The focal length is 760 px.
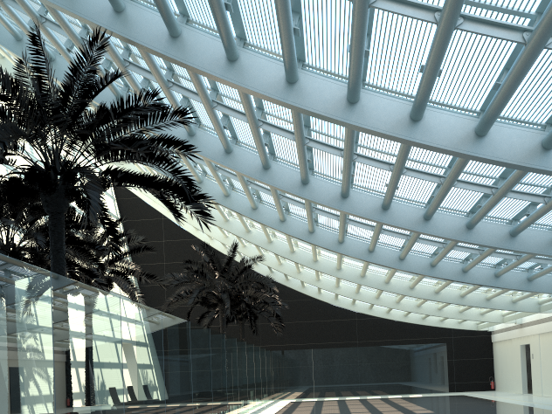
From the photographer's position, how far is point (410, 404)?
96.3 ft

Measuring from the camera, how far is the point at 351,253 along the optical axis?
23.4 m

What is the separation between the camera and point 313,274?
117 ft

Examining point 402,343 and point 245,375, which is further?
point 402,343

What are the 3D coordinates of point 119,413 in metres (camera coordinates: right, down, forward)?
(-2.28, 2.96, 10.67)

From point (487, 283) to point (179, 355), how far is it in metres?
11.3

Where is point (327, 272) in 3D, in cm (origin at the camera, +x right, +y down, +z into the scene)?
(197, 254, 2943)

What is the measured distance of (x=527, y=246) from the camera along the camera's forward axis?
17.0 meters

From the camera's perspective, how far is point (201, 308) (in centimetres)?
4223

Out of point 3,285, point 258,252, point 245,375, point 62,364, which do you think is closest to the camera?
point 3,285

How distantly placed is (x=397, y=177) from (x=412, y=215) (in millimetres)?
2893

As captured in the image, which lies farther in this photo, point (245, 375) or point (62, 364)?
point (245, 375)

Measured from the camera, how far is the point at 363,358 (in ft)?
130

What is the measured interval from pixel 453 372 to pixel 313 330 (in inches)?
311

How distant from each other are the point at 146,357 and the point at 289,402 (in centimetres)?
2577

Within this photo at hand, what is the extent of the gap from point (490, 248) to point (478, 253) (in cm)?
111

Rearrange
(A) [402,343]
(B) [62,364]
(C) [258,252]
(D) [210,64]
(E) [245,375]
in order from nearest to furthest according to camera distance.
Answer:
(B) [62,364]
(D) [210,64]
(E) [245,375]
(C) [258,252]
(A) [402,343]

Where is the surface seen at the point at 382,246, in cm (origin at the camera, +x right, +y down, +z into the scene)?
(322, 122, 2339)

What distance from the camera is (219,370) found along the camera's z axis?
2083cm

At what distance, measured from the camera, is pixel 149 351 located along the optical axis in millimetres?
12853

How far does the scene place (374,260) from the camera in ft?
76.5

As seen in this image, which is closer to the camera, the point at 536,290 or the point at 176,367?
the point at 176,367

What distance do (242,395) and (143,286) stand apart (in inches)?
719
